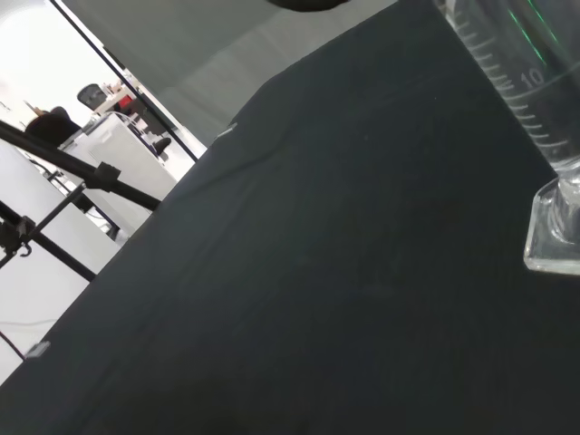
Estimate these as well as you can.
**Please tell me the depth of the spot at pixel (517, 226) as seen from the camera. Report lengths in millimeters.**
I'd estimate 260 millimeters.

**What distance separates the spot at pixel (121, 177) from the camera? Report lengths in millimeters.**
I'd estimate 2721 millimeters.

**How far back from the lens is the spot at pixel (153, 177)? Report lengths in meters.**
It's 2.795 meters away.

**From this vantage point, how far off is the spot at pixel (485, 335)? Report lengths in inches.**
It's 8.7 inches away.

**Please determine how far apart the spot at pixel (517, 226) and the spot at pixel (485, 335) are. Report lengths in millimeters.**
Estimated: 64 millimeters.

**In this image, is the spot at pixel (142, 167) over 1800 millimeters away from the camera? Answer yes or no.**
yes

